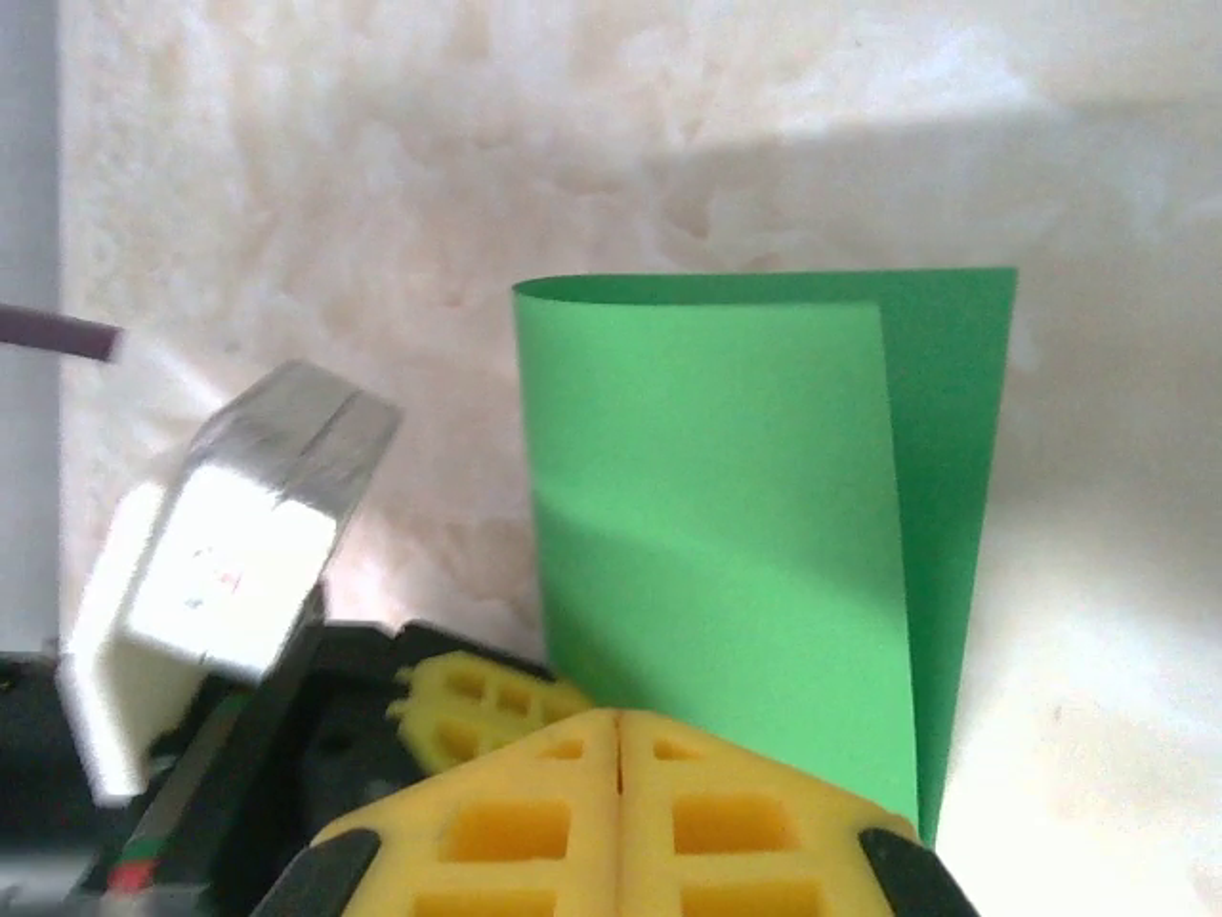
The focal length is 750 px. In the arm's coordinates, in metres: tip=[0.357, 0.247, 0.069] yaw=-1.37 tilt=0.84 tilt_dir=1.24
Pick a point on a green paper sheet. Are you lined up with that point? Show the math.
Green paper sheet: pixel (760, 449)
Where the gripper would land, going straight down: (816, 657)
Error right in the picture ≈ -0.005 m
Error up in the picture ≈ 0.037 m
Picture right, in the arm's axes = (cos(yaw), sin(yaw)) = (cos(-1.37), sin(-1.37)) = (0.199, -0.980)
Picture up, in the arm's axes = (-sin(yaw), cos(yaw)) = (0.980, 0.199)
Move = error right × picture right + error up × picture up = -0.005 × (0.199, -0.980) + 0.037 × (0.980, 0.199) = (0.035, 0.012) m
New position = tip + move = (0.357, 0.247) + (0.035, 0.012) = (0.392, 0.259) m
Distance to move = √(0.035² + 0.012²) = 0.037 m
Lined up (within 0.02 m)? 0.037 ≥ 0.02, so no
